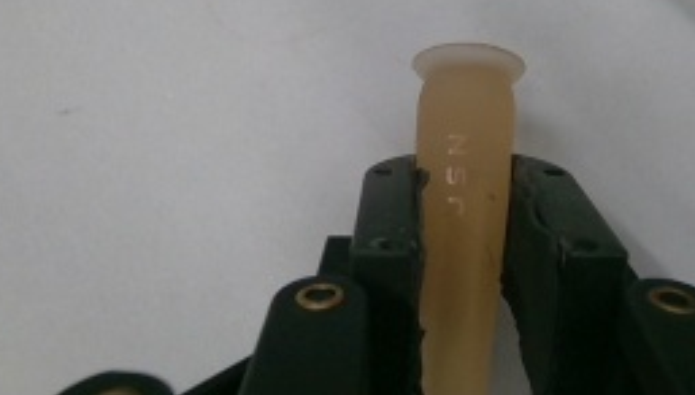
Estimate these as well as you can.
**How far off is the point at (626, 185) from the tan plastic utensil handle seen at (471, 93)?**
55 mm or so.

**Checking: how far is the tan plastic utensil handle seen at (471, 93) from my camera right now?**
Maybe 85 mm.

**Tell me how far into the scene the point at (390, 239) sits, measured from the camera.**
Depth: 74 mm.

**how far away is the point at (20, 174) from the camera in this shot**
Around 139 mm.

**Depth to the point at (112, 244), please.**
131 mm from the camera.

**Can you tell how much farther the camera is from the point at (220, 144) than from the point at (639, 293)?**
Depth difference is 68 mm.

